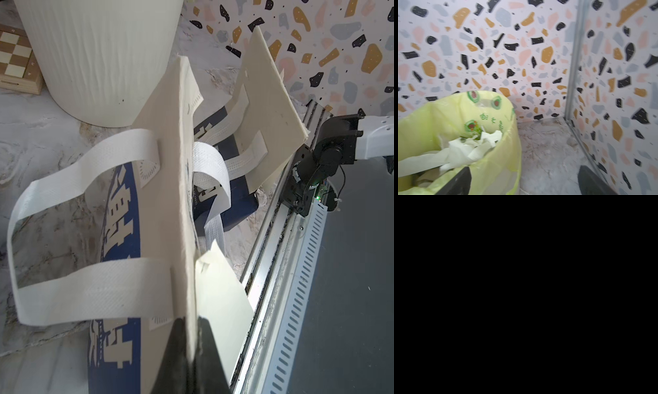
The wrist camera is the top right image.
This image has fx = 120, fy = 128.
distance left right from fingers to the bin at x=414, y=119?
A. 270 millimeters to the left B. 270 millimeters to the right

A. 270 millimeters to the left

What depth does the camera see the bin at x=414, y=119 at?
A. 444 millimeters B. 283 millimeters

B. 283 millimeters

